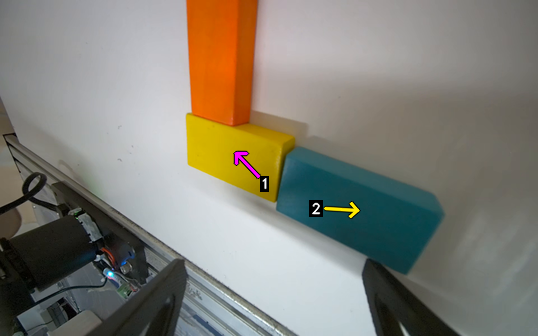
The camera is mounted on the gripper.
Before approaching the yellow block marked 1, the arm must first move 2 cm left and 5 cm up.
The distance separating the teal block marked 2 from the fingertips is 5 cm.
